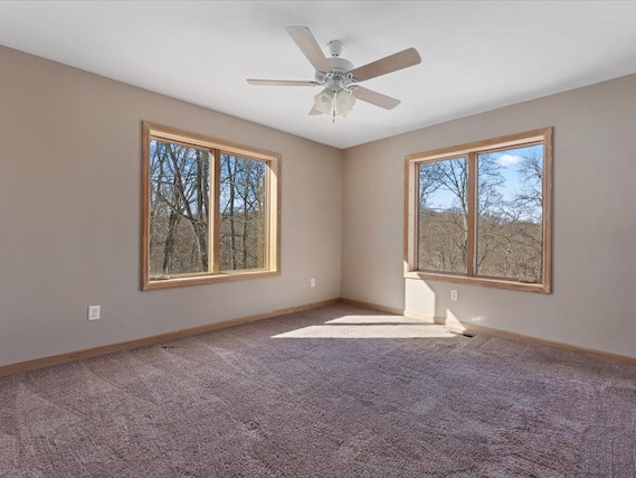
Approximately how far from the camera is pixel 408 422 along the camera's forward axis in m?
2.00

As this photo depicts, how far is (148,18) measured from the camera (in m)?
2.25

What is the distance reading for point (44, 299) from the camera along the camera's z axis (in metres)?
2.81

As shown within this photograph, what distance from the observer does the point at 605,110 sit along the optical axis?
2.95 metres

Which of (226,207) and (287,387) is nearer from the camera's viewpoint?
(287,387)

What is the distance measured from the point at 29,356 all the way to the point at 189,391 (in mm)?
1412

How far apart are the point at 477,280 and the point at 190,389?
3115 mm

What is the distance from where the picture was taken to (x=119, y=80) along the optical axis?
125 inches

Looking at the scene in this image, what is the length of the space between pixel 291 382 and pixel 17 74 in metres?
3.13

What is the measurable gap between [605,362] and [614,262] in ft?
2.85

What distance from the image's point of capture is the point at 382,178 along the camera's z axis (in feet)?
15.9

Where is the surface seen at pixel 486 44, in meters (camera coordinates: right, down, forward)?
(1.22, -1.40, 2.42)

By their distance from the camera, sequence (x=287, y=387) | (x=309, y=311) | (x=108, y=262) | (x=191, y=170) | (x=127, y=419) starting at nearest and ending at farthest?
(x=127, y=419) → (x=287, y=387) → (x=108, y=262) → (x=191, y=170) → (x=309, y=311)

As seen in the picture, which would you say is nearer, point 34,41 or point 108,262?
point 34,41

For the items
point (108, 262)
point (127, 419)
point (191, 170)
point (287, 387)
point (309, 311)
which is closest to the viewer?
point (127, 419)

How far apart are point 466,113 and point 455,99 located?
1.63ft

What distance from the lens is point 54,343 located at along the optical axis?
287 cm

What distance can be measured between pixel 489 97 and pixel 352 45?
1.71 metres

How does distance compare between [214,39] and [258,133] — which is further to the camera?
[258,133]

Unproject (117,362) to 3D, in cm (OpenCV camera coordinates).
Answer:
(-168, 103, 293)

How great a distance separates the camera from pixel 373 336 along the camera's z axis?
368 cm

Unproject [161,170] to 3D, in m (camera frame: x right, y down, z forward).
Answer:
(-1.63, -0.71, 3.63)

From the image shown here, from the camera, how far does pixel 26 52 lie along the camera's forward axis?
2.71 metres
